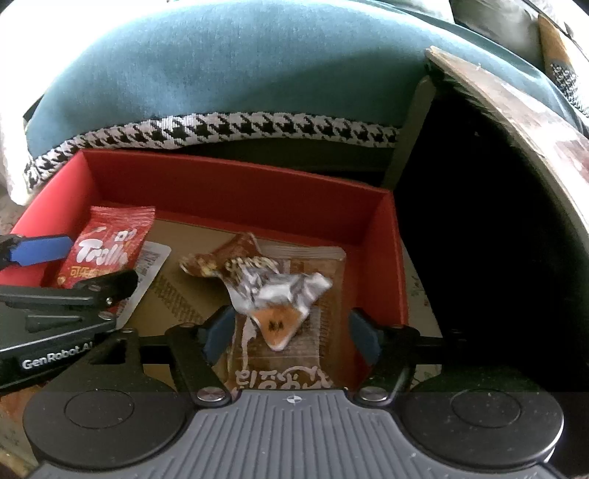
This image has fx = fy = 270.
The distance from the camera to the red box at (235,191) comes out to 20.7 cm.
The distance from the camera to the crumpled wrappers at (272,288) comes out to 16.6 cm.
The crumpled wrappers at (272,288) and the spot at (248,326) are 2.8 cm apart.
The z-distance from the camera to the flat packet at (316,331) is 17.0 cm.
